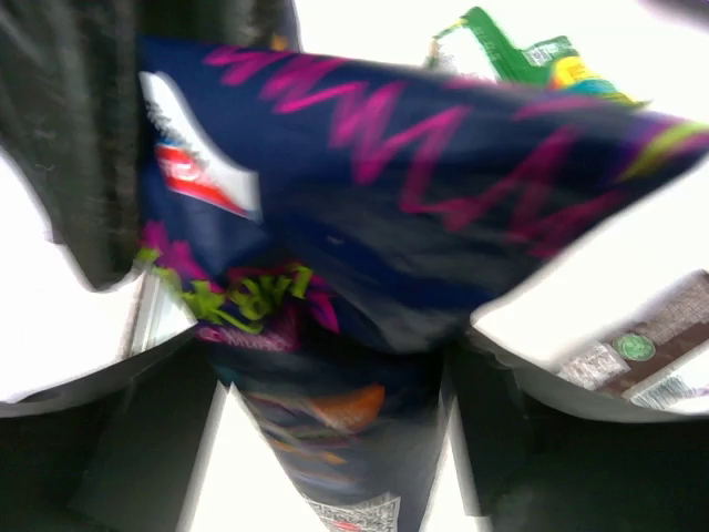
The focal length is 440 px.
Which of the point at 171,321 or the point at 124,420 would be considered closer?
the point at 124,420

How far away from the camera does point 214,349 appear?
90 millimetres

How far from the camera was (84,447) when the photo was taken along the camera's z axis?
0.066m

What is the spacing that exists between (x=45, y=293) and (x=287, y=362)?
38.7cm

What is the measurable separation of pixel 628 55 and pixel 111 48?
0.379m

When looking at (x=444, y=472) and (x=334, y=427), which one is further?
(x=444, y=472)

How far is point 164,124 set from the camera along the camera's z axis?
6.1cm

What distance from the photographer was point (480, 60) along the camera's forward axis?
29.1cm

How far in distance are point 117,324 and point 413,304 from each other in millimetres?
346

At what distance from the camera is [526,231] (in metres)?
0.058

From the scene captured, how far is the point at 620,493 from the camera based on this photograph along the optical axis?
54 mm

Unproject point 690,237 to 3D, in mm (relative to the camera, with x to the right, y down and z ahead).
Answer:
(219, -23, 280)

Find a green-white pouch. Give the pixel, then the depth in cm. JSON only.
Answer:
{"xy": [499, 39], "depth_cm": 29.4}

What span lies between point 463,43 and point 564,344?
211mm

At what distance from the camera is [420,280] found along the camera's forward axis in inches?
2.74

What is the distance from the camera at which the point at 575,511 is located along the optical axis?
6.3 cm

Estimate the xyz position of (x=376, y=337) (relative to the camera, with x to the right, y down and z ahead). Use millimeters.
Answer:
(4, 13, 86)

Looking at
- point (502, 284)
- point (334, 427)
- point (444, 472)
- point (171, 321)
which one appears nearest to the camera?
point (502, 284)
